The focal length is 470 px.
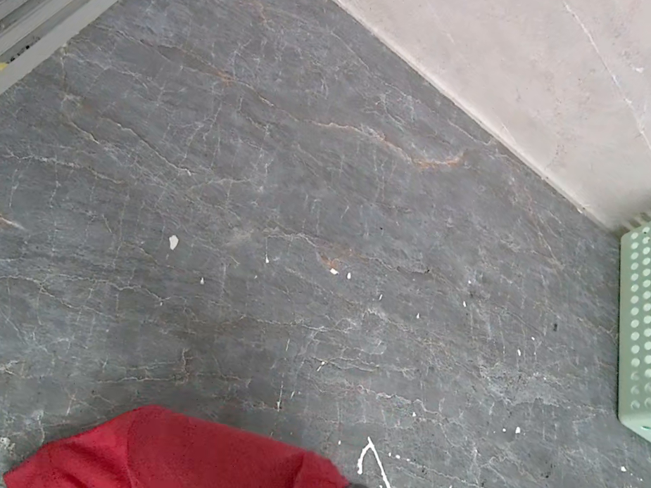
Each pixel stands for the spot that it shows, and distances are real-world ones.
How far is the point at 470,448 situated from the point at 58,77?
423 mm

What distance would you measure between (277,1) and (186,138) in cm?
19.2

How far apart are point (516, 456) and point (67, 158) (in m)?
0.424

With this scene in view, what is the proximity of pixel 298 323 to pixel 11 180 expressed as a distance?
21.4 cm

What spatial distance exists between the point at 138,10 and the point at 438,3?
11.90 inches

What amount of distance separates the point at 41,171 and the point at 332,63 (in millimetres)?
286

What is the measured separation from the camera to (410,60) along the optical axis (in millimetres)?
558

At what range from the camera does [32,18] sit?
38.1 cm

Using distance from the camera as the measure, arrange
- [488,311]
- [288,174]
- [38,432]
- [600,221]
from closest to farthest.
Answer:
1. [38,432]
2. [288,174]
3. [488,311]
4. [600,221]

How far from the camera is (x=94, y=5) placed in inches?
15.64

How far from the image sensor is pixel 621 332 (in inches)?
20.47

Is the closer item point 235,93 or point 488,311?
point 235,93

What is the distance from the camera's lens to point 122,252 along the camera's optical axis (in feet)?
1.087

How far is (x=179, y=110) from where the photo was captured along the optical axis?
0.391 m

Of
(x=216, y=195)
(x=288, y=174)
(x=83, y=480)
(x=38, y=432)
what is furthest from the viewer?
(x=288, y=174)

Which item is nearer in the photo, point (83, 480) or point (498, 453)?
point (83, 480)

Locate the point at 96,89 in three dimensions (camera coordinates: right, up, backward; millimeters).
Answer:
(-173, 110, -367)

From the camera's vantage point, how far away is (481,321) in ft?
1.459

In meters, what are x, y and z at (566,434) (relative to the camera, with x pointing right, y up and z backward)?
(0.231, -0.170, -0.440)

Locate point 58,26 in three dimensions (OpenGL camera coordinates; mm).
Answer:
(-207, 158, -378)

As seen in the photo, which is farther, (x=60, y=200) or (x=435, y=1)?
(x=435, y=1)

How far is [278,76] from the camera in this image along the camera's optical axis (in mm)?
450

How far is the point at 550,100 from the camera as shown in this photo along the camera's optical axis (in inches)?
20.95
